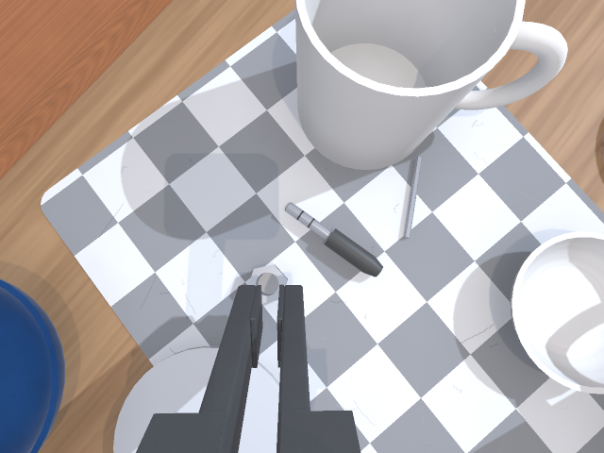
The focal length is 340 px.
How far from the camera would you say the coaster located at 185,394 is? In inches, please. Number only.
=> 7.1
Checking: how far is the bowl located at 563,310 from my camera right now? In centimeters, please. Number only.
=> 18.7
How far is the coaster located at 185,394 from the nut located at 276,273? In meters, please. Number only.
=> 0.082
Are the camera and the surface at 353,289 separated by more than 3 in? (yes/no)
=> yes
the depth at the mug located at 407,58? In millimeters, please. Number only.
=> 205
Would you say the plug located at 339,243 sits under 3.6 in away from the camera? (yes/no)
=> no
